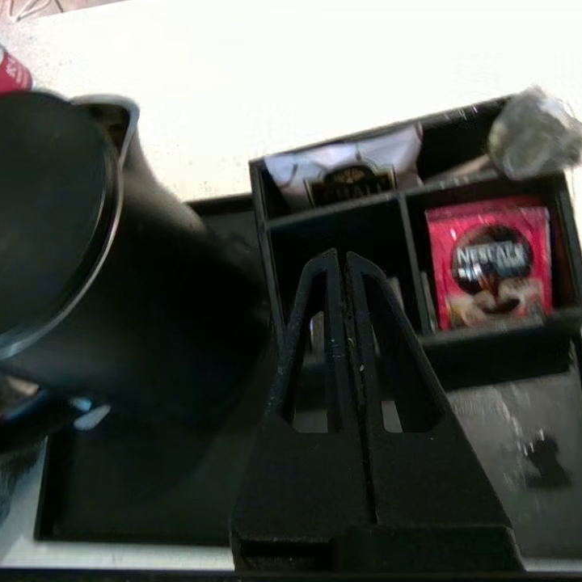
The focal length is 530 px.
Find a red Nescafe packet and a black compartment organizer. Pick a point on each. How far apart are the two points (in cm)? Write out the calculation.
Red Nescafe packet: pixel (491, 233), depth ~ 30.2 cm
Black compartment organizer: pixel (512, 366), depth ~ 32.5 cm
Difference in the image plane ~ 8.3 cm
Depth difference = 32.5 - 30.2 = 2.3 cm
Distance = sqrt(difference in the image plane**2 + depth difference**2) = sqrt(8.3**2 + 2.3**2) = 8.6 cm
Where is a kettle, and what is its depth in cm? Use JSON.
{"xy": [56, 277], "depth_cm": 20.6}
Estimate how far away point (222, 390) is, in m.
0.35
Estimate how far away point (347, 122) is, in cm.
40.8
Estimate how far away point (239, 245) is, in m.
0.39
